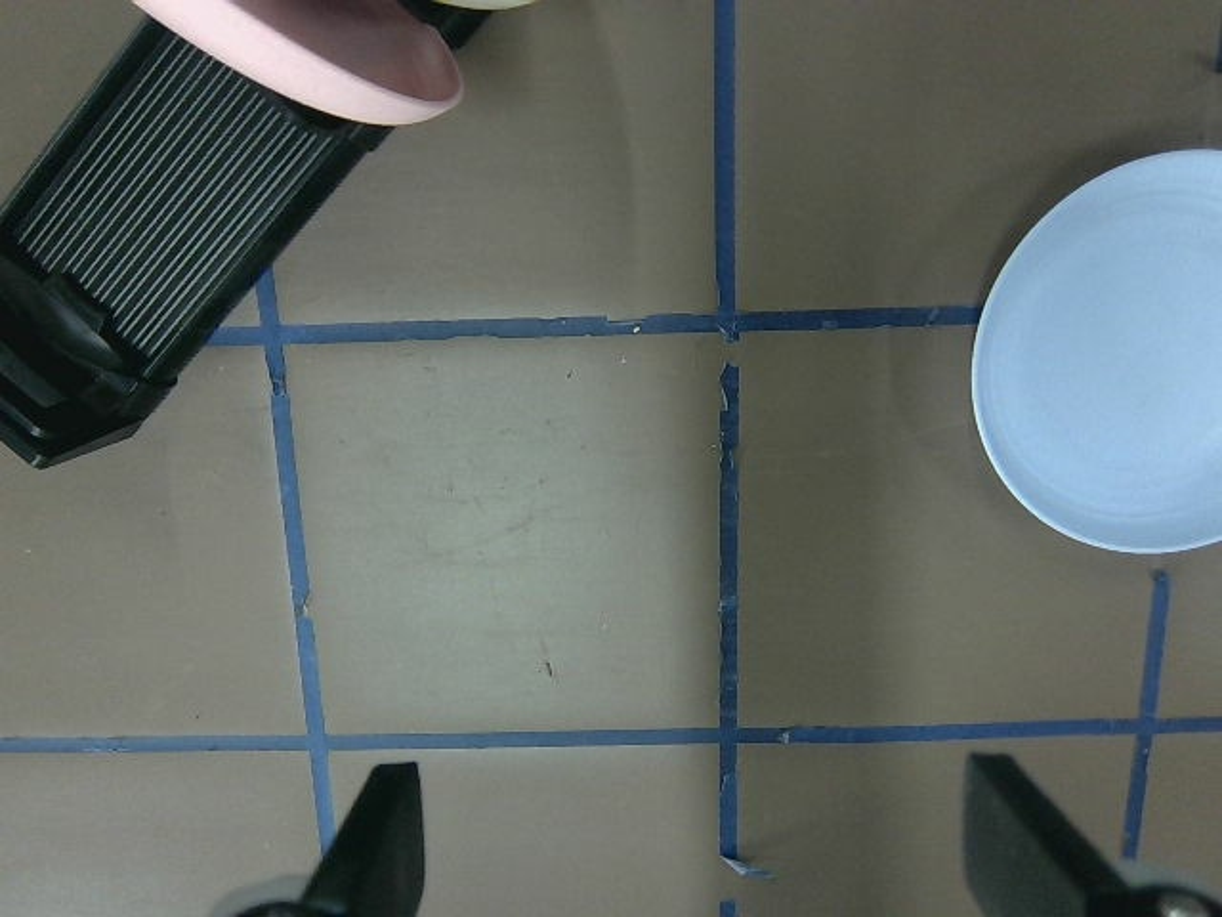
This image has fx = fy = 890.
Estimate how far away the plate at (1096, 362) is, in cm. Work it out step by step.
Physical size ≈ 18.8 cm
Edge pixels: (1096, 178), (1096, 545)
Size in the image = 545 − 178 = 367 px
Depth = focal length × physical size / size in the image = 890 × 18.8 / 367 = 45.6 cm
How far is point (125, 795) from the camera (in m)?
0.533
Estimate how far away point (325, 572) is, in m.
0.499
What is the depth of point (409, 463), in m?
0.484
